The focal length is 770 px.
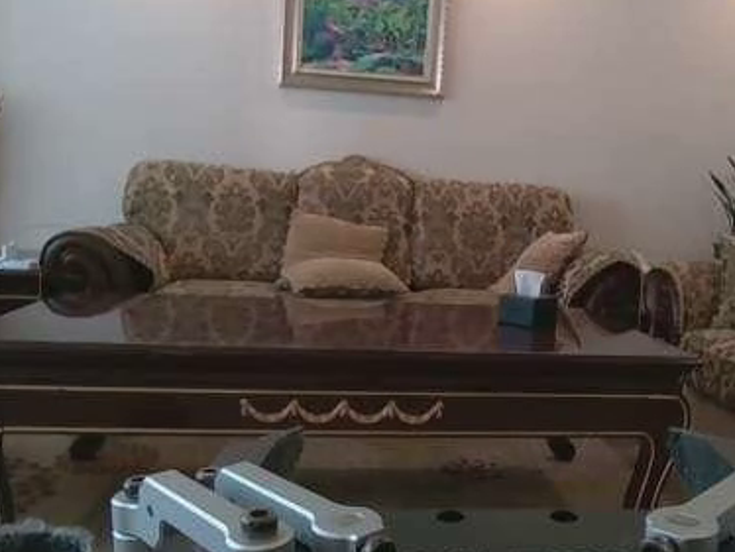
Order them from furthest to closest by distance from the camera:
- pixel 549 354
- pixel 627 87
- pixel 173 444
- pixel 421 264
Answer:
pixel 627 87
pixel 421 264
pixel 173 444
pixel 549 354

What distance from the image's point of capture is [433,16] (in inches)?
148.27

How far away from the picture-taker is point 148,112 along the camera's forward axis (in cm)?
377.2

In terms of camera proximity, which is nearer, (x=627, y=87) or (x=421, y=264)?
(x=421, y=264)

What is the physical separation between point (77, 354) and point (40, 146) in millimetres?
2385

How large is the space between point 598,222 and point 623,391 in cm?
221.1

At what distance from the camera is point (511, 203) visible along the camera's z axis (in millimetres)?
3575

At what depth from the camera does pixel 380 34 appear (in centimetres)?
376.9

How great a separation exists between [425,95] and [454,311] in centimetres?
175.5

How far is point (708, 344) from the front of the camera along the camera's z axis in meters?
2.424

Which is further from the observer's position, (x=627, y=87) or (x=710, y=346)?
(x=627, y=87)

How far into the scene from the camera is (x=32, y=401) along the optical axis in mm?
1733

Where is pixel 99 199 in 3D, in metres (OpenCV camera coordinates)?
(-1.263, -0.365, 3.800)

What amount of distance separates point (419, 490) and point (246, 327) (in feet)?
2.432

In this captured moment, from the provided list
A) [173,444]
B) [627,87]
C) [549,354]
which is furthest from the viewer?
[627,87]

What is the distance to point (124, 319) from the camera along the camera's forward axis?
2.020 metres

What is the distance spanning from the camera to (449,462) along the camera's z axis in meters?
2.501

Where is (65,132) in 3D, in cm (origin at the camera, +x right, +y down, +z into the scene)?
(-140.6, -67.6, 376.6)

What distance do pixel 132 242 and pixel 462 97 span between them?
5.683 ft

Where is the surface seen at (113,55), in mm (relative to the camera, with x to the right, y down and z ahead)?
(-1186, -1037, 3739)

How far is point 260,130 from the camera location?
3.802m

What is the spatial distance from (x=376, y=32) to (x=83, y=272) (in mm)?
1806

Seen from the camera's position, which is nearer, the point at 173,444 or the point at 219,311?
the point at 219,311
